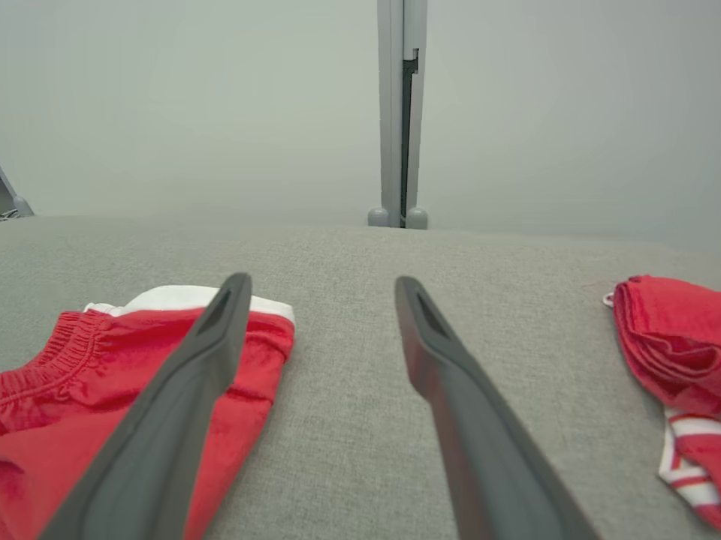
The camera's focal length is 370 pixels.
What's the distance between the spot at pixel (371, 509) and the spot at pixel (334, 290)? Report lengths in cm.
about 16.4 cm
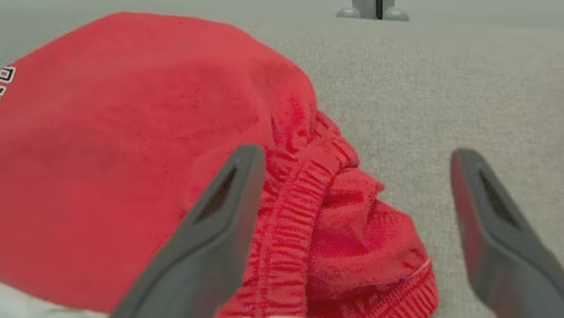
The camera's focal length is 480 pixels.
What's the distance between the spot at pixel (69, 146) and the spot at pixel (217, 60)? Report lengths in cm.
about 7.3 cm
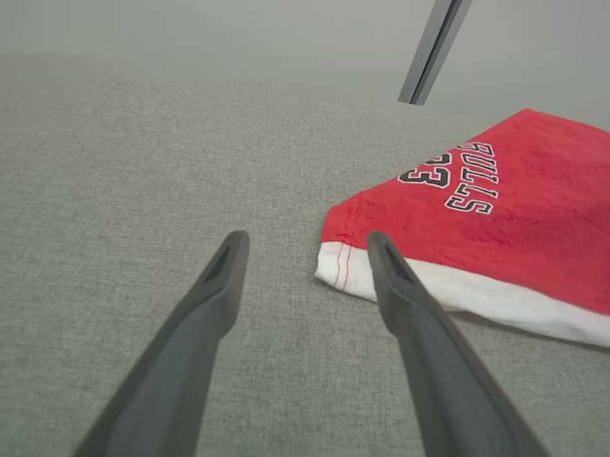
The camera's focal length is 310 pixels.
What's the distance between the spot at pixel (372, 362) and the spot at pixel (86, 418)? Report lengths in cm.
about 12.2 cm
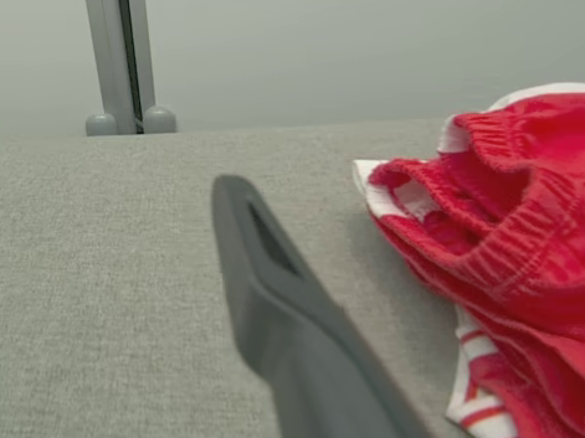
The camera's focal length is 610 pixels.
What's the distance between the spot at pixel (5, 199) and the spot at pixel (169, 77)? Report lengths in cm.
about 38.4 cm
